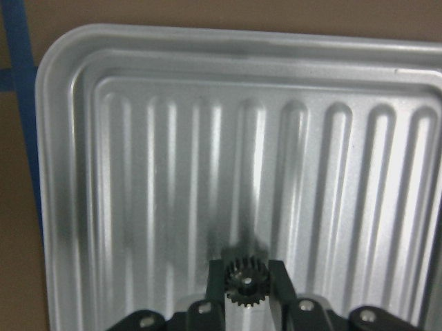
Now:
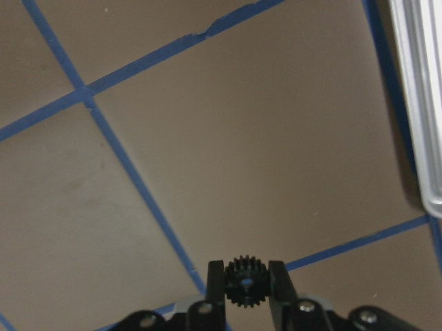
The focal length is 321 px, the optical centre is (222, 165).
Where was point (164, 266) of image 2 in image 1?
out of view
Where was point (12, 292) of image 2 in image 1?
out of view
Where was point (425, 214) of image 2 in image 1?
out of view
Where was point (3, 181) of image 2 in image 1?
out of view
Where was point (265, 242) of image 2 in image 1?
out of view
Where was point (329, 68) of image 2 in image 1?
out of view
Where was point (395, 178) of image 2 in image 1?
out of view
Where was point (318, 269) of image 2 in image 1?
out of view
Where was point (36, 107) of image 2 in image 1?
out of view
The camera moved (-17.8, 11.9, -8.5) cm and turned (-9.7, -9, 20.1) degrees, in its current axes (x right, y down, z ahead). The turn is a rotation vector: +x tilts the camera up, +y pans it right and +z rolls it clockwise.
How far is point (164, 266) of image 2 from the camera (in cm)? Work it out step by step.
Same point in image 1: out of view, so can't triangulate
Depth by eye ~ 33.9 cm
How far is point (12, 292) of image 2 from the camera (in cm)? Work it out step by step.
Same point in image 1: out of view, so can't triangulate
Depth by eye ~ 36.0 cm
